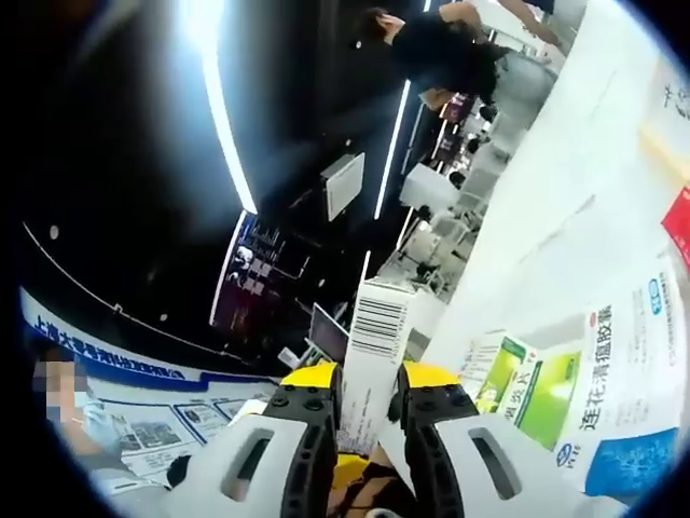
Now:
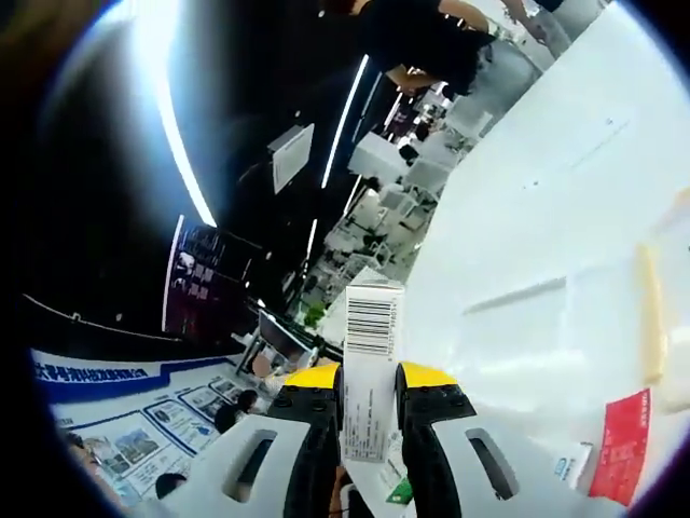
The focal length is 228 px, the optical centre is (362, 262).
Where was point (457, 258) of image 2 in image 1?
[516, 292]
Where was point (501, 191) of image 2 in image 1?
[557, 220]
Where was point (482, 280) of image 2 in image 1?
[541, 315]
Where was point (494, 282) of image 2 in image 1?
[554, 317]
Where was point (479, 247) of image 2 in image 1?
[538, 281]
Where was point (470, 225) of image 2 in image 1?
[528, 256]
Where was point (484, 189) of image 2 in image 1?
[540, 218]
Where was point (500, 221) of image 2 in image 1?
[559, 253]
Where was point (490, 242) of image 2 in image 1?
[549, 275]
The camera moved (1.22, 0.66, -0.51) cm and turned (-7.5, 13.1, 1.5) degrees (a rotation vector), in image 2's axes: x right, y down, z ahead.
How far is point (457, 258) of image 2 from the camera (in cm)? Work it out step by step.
Same point in image 1: (516, 292)
Lens distortion: too large to triangulate
Estimated depth ≈ 37.3 cm
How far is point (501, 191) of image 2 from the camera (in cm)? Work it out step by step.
Same point in image 1: (557, 220)
Lens distortion: too large to triangulate
Estimated depth ≈ 33.1 cm
